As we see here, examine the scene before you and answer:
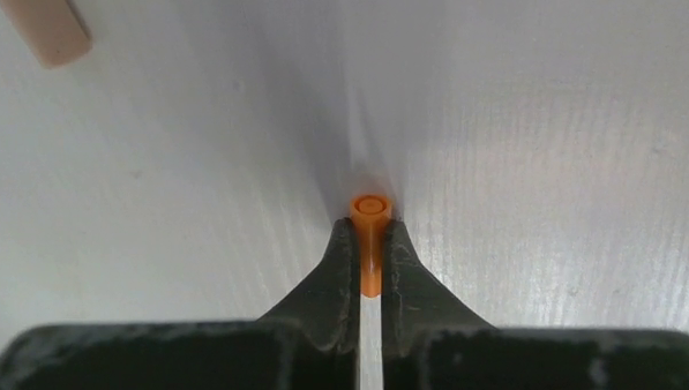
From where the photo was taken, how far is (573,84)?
0.391 feet

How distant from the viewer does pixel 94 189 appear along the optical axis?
0.149 m

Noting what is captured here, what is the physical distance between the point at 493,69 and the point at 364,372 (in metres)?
0.078

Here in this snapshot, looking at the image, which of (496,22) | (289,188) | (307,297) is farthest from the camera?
(289,188)

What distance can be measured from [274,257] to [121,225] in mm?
47

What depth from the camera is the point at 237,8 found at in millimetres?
115

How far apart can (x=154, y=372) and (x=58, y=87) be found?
12.1 centimetres

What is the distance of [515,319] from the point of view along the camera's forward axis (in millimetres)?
171

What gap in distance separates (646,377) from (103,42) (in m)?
0.129

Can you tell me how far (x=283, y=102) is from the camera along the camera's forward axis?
128 millimetres

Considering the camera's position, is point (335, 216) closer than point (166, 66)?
No

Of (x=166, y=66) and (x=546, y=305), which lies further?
(x=546, y=305)

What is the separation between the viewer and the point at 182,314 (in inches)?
7.07

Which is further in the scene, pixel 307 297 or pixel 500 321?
pixel 500 321

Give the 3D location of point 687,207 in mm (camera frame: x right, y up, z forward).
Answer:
(101, -4, 138)

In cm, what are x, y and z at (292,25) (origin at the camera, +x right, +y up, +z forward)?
(-1.2, 4.0, 11.6)

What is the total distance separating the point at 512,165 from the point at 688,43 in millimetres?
51

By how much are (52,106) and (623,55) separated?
14.6cm

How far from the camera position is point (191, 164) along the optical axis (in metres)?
0.142

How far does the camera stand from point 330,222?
0.494 ft

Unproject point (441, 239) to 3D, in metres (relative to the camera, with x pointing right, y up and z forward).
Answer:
(0.030, -0.014, 0.151)

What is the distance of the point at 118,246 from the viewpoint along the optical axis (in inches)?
6.39

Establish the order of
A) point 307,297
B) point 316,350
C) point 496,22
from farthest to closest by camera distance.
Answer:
1. point 496,22
2. point 307,297
3. point 316,350
